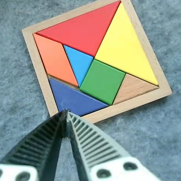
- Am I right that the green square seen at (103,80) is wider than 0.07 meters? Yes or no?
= no
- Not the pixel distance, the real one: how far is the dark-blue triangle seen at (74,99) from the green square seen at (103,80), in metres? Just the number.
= 0.034
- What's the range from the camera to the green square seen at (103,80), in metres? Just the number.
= 0.171
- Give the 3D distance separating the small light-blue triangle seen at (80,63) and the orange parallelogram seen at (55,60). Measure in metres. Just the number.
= 0.026
